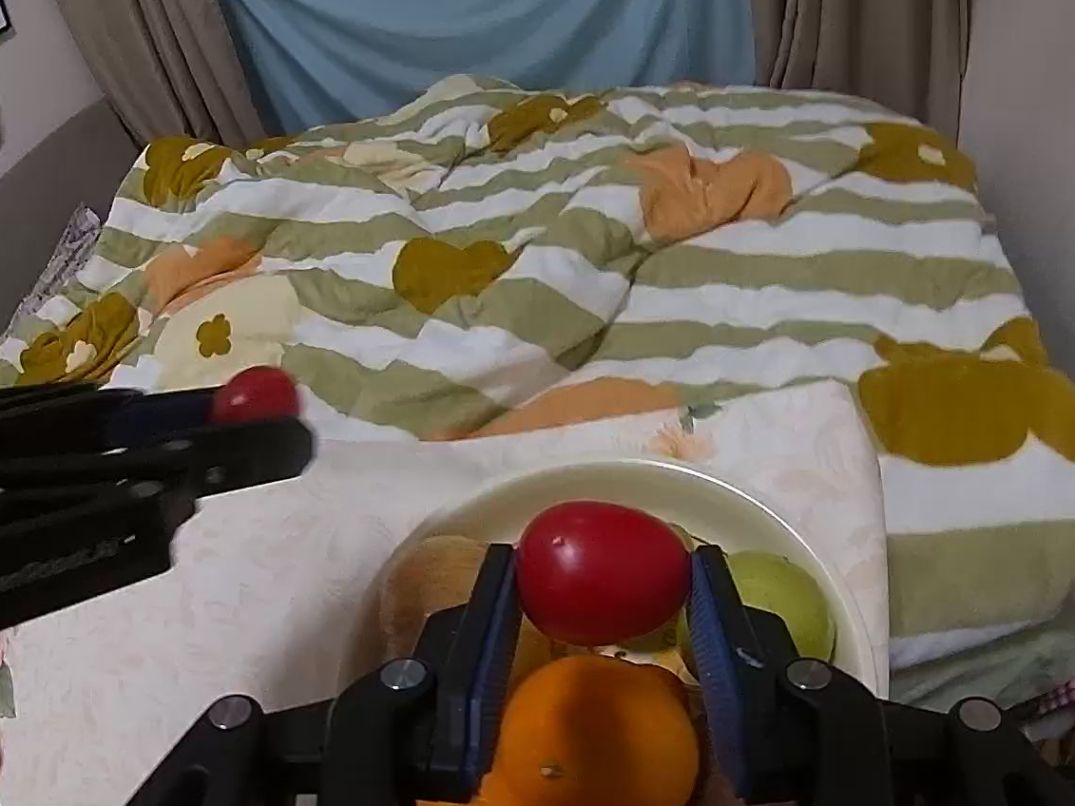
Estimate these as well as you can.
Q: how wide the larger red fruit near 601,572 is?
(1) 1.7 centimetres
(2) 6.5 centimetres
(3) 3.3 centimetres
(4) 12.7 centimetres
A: 3
